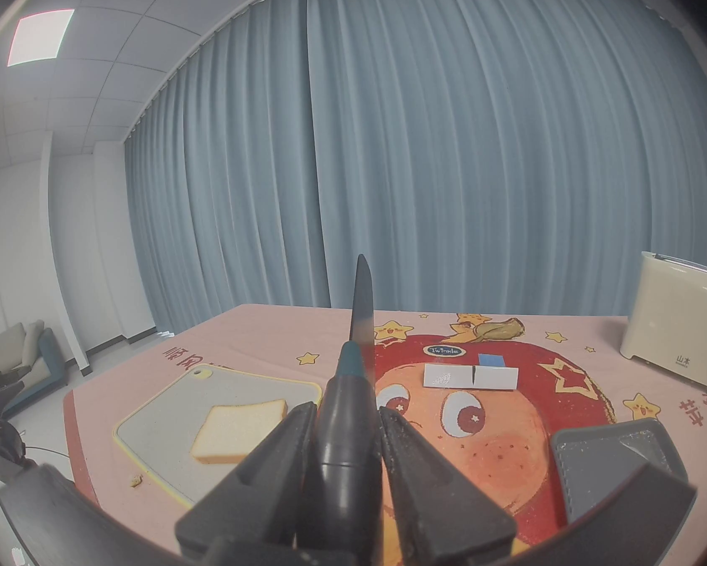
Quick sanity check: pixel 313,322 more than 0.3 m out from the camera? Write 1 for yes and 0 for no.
1

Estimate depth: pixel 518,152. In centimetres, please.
Approx. 66.4 cm

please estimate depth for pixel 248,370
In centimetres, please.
Approx. 31.3 cm

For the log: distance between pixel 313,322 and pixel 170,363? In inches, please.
Approx. 12.6 in

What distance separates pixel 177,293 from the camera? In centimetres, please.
Approx. 185.2 cm

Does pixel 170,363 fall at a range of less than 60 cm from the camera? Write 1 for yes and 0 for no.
1

